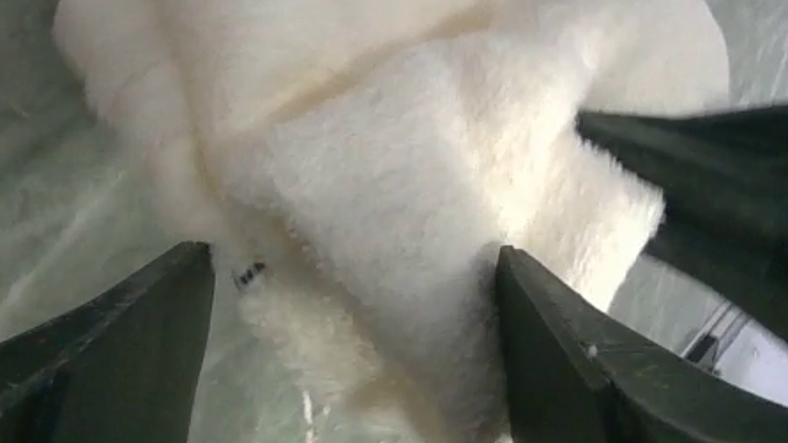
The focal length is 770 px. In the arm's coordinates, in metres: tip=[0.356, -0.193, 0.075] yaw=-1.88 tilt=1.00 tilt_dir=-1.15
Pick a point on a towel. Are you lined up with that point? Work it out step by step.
Towel: at (338, 92)
Spot straight below the gripper: (353, 258)
Gap right in the image ≈ 0.006 m
Gap up in the image ≈ 0.031 m
Image right, in the arm's axes = (cos(yaw), sin(yaw)) = (cos(-1.88), sin(-1.88)) = (-0.304, -0.953)
Image up, in the arm's axes = (-sin(yaw), cos(yaw)) = (0.953, -0.304)
Move = gap right × image right + gap up × image up = 0.006 × (-0.304, -0.953) + 0.031 × (0.953, -0.304) = (0.028, -0.015) m
New position = tip + move = (0.356, -0.193) + (0.028, -0.015) = (0.384, -0.208) m
Distance to move = √(0.028² + (-0.015)²) = 0.032 m
Lined up (within 0.02 m)? 0.032 ≥ 0.02, so no
